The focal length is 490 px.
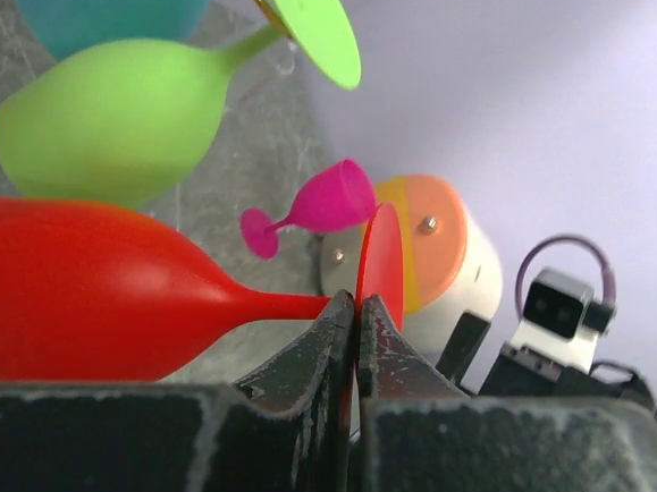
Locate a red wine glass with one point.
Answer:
(48, 294)

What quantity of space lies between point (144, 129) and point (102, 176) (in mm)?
34

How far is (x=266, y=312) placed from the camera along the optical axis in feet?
0.580

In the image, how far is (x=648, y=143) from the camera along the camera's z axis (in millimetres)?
715

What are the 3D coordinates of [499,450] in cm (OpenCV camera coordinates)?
(1.1, 1.3, 3.1)

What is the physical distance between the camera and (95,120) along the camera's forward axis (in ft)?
0.744

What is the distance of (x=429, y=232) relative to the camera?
0.665 m

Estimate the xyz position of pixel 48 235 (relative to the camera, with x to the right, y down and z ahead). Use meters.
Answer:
(-0.092, -0.004, 0.171)

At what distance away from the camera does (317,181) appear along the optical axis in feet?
2.009

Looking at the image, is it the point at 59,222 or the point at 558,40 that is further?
the point at 558,40

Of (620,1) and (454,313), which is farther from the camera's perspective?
(620,1)

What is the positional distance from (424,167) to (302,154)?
0.745ft

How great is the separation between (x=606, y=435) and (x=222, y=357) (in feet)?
1.854

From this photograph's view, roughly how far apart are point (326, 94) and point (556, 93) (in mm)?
441

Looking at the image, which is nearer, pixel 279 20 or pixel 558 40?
pixel 279 20

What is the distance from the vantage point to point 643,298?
0.737 metres

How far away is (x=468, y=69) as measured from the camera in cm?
84.5

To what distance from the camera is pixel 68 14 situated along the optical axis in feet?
0.943
